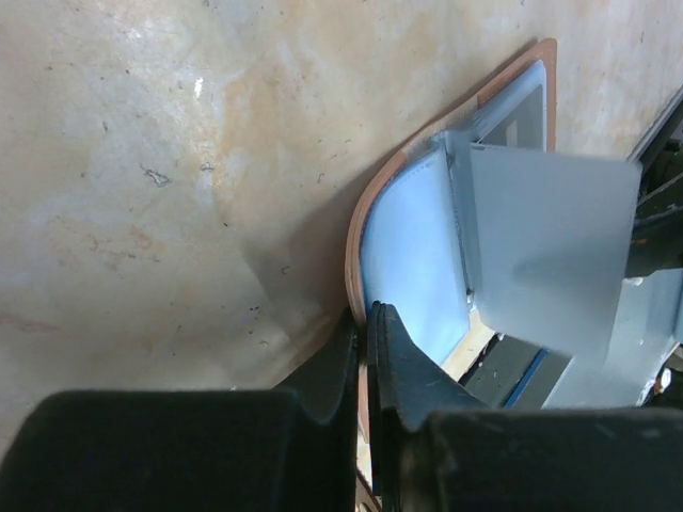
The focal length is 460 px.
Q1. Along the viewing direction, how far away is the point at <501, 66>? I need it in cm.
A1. Looks like 18 cm.

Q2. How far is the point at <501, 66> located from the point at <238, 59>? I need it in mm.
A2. Around 118 mm.

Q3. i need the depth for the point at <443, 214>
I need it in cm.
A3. It's 17 cm away.

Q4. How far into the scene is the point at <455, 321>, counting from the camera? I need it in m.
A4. Roughly 0.20 m from the viewpoint.

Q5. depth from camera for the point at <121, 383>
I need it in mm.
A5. 113 mm from the camera.

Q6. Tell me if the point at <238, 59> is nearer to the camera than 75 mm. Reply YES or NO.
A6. NO

